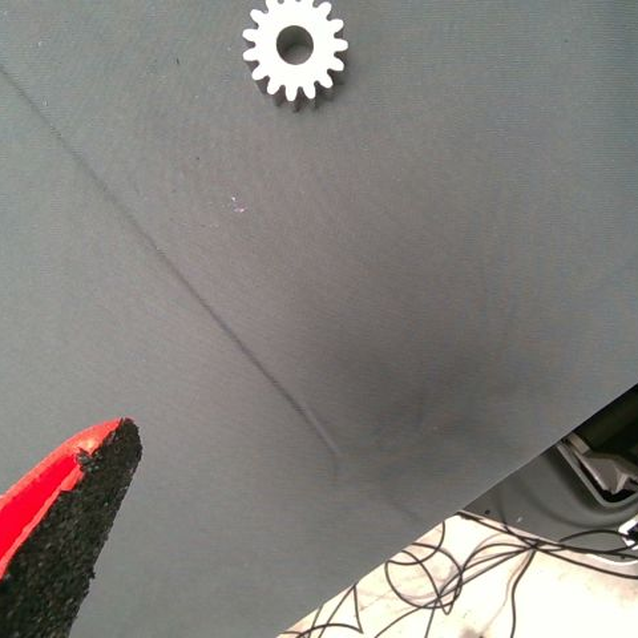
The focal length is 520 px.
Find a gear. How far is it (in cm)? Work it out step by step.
Location: (294, 29)
Edges: (243, 53), (343, 53)
Apparent span = 343 - 243 = 100 px
Physical span ~ 4.1 cm
Distance = focal length * physical span / apparent span = 520 * 4.1 / 100 = 21.3 cm
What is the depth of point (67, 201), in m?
0.236
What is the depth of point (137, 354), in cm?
25.1
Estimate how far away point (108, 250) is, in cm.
24.1
